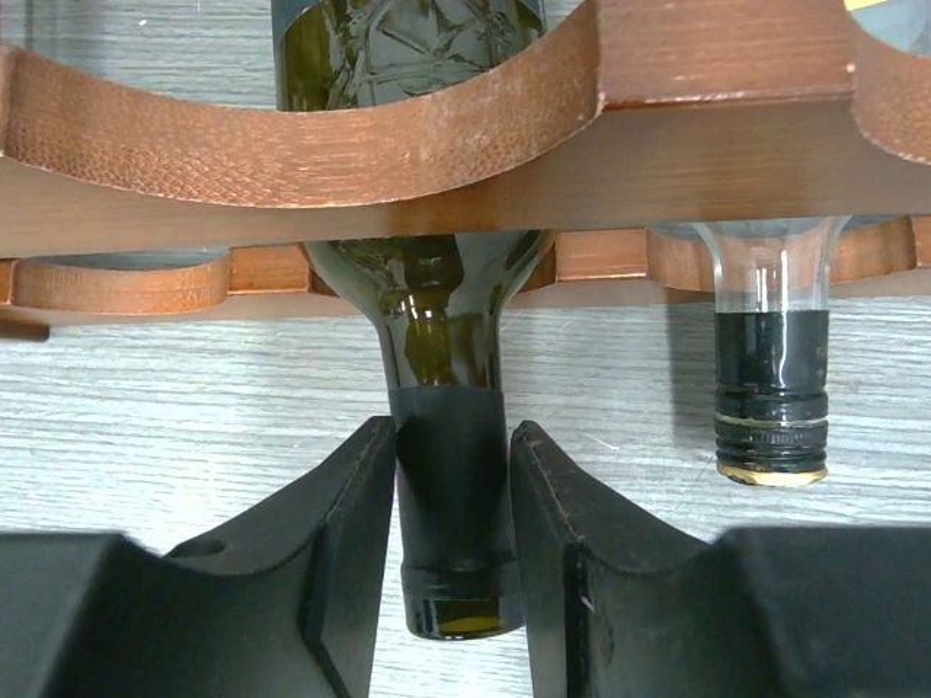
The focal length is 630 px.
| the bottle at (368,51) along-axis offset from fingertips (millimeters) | 43 |
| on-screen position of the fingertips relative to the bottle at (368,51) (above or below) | below |
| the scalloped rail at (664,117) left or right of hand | right |
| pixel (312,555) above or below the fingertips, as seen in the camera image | below |
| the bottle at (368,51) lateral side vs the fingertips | left |
